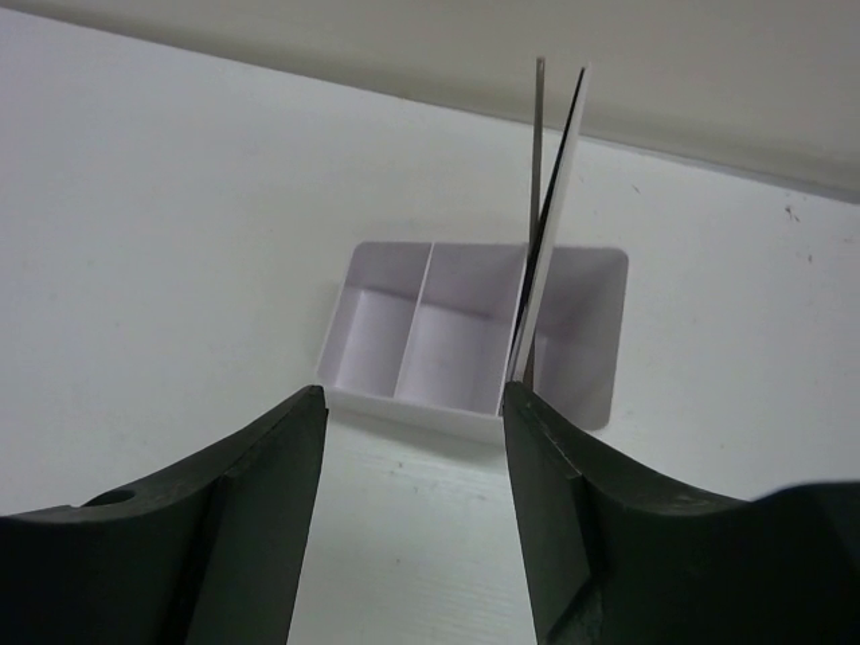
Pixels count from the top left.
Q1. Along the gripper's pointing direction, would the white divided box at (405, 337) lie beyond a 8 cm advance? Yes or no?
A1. Yes.

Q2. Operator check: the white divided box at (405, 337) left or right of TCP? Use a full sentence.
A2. To bring the tool in line with the white divided box at (405, 337), nudge it left.

